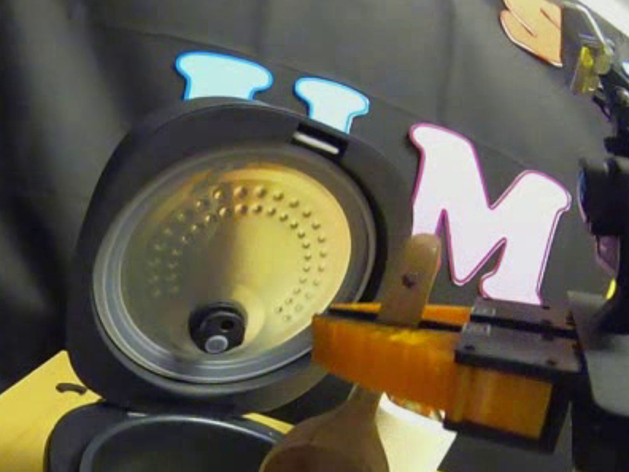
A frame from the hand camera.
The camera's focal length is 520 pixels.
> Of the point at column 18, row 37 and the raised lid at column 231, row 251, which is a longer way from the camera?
point at column 18, row 37
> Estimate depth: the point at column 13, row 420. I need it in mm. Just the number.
473
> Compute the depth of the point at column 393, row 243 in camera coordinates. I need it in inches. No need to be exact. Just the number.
15
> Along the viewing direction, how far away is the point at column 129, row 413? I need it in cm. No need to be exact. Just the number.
31
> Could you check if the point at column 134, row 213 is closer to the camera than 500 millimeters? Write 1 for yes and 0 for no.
1
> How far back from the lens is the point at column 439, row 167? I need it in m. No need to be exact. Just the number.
0.95
